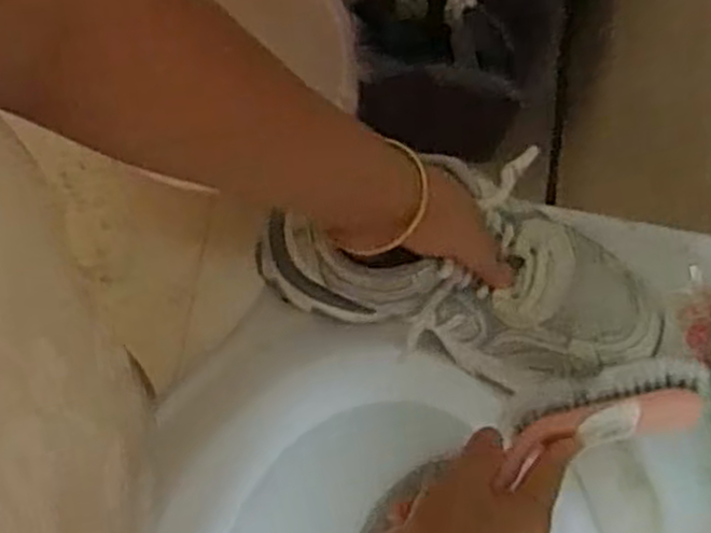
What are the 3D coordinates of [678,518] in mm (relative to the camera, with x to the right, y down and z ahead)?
(196, 154, 521)

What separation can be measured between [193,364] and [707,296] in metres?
0.337

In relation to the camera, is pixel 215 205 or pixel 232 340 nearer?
pixel 232 340

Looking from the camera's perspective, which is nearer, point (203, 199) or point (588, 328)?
point (588, 328)

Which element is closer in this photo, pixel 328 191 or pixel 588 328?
pixel 328 191

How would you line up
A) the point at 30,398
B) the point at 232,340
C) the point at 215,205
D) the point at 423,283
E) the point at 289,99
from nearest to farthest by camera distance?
1. the point at 30,398
2. the point at 289,99
3. the point at 423,283
4. the point at 232,340
5. the point at 215,205

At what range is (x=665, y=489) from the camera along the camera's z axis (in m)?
0.527

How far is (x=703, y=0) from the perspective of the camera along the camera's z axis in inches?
41.76

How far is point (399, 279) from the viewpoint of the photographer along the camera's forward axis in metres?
0.469

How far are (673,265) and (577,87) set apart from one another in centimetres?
65.4

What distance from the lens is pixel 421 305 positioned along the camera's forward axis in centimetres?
47.7

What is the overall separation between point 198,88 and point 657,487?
363 millimetres

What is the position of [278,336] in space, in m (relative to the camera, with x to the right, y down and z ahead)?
(-0.049, 0.045, 0.529)

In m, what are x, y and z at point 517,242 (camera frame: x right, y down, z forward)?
(0.095, -0.014, 0.503)

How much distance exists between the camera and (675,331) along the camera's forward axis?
559 mm

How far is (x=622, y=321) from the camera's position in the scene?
1.633 feet

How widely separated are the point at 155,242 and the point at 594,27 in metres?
0.690

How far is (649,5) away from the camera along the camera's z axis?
1.094 metres

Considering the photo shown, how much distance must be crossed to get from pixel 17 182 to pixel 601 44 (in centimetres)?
103.2

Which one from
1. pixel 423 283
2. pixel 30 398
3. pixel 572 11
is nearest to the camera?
pixel 30 398

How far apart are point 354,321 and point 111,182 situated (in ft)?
2.820

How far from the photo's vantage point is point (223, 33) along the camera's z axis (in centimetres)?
36.4

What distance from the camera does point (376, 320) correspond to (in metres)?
0.535
